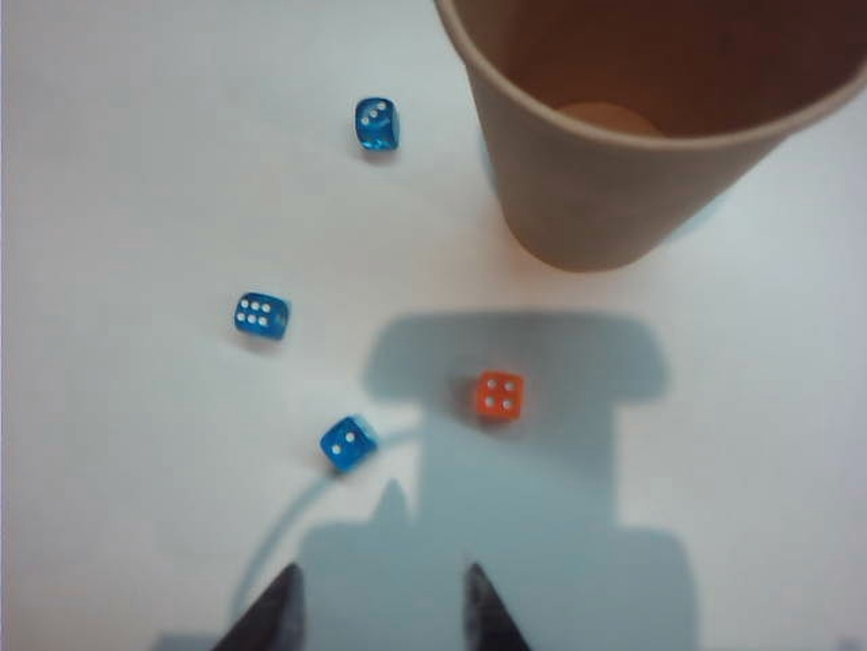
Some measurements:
To grasp the orange die at [497, 389], the gripper must open about 1.2 centimeters.
The estimated depth of the orange die at [497, 389] from the camera is 16.5 centimeters.
